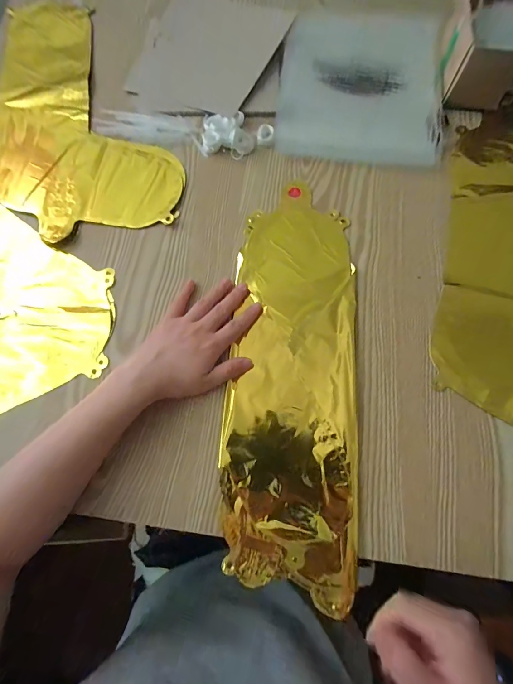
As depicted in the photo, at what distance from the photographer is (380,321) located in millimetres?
355

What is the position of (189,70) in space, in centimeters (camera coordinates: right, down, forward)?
(-10.3, -41.4, 48.6)

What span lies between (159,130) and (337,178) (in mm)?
246

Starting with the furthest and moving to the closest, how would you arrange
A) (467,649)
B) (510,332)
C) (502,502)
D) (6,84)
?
(6,84) > (510,332) > (502,502) > (467,649)

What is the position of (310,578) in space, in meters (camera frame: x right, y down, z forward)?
(0.047, 0.209, 0.282)

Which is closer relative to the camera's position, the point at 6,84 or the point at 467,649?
the point at 467,649

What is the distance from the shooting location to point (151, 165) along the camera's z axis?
0.417 meters

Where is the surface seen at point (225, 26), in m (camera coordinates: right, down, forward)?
(-0.050, -0.501, 0.506)

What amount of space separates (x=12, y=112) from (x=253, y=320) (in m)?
0.460

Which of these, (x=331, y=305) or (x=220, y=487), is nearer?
(x=220, y=487)

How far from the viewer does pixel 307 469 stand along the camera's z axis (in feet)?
1.029

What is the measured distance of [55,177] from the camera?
0.414m

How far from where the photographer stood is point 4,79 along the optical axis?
45.6 cm

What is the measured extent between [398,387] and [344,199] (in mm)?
239

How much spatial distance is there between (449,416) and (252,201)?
1.092 ft

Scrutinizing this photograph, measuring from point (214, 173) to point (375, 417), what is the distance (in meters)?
0.355

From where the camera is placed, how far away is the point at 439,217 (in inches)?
15.19

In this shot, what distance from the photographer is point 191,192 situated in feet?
1.326

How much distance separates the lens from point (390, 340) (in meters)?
0.349

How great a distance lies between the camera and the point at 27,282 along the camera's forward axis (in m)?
0.365

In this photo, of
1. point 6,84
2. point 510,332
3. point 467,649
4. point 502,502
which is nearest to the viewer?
point 467,649

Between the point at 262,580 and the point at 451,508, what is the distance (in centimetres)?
19.0

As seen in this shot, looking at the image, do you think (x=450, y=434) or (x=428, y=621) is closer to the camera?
(x=428, y=621)
